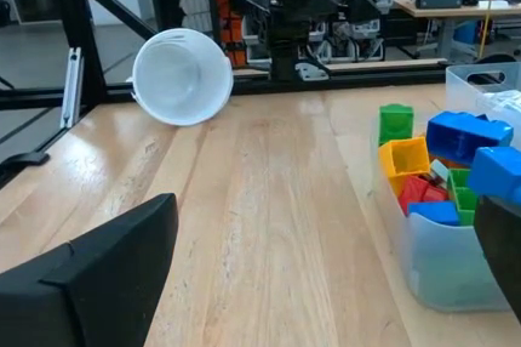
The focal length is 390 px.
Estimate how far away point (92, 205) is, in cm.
38.5
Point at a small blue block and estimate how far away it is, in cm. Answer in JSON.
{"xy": [438, 210], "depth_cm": 29.0}
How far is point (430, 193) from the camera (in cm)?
30.9
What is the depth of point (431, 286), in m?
0.26
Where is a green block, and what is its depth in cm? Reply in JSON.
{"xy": [396, 113], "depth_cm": 39.7}
